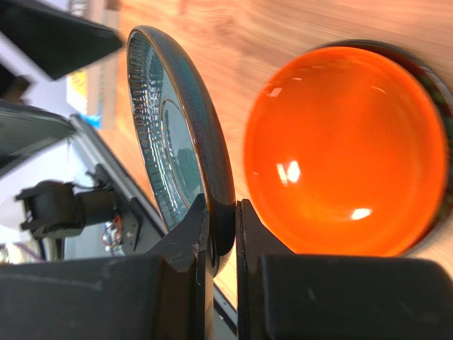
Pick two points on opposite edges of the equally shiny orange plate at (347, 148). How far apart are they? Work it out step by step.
Actual size ~ 15.0 cm
Edge pixels: (243, 147), (448, 154)
Apparent size = sqrt((448 - 243)**2 + (154 - 147)**2) = 205 px
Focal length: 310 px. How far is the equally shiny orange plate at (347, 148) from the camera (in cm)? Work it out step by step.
Depth = focal length * actual size / apparent size = 310 * 15.0 / 205 = 22.7 cm
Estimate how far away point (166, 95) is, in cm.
18.0
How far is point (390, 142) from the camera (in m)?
0.186
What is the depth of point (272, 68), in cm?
27.4
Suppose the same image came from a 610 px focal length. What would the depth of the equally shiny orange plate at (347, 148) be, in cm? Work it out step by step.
Depth = focal length * actual size / apparent size = 610 * 15.0 / 205 = 44.6 cm
